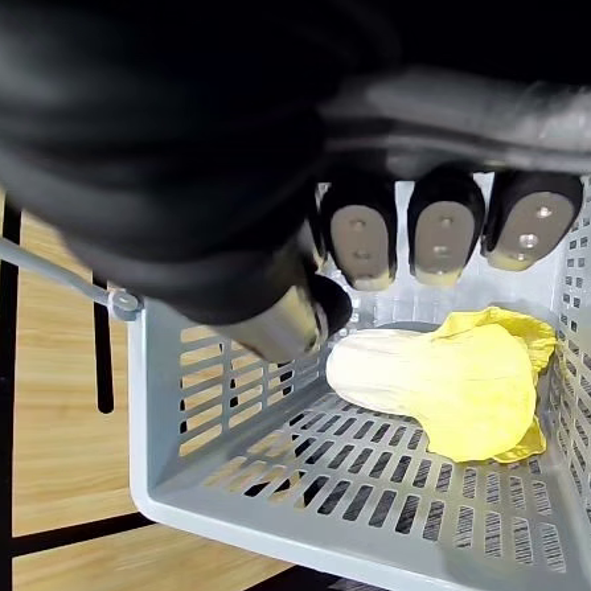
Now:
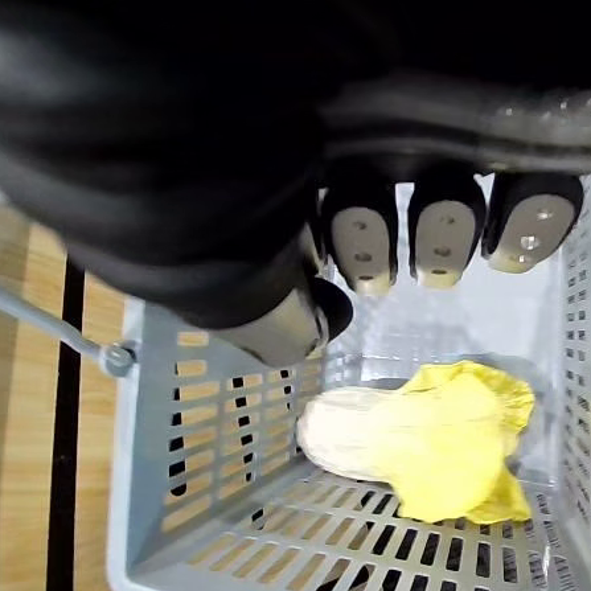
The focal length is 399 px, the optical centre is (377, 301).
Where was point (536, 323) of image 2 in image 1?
hidden
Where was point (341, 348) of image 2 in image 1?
hidden
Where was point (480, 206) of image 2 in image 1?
on the gripper
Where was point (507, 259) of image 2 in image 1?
on the gripper
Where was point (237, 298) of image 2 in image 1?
on the gripper
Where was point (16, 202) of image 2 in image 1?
on the gripper
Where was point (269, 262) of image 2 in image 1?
on the gripper
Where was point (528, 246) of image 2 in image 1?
on the gripper
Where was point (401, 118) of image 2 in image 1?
on the gripper
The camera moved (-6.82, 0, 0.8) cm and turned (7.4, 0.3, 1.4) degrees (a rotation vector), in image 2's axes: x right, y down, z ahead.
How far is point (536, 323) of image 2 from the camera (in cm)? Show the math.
Match in image 1: hidden, so can't triangulate
Estimated depth ≈ 31.6 cm
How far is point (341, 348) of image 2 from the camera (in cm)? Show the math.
Match in image 1: hidden, so can't triangulate
Estimated depth ≈ 36.9 cm
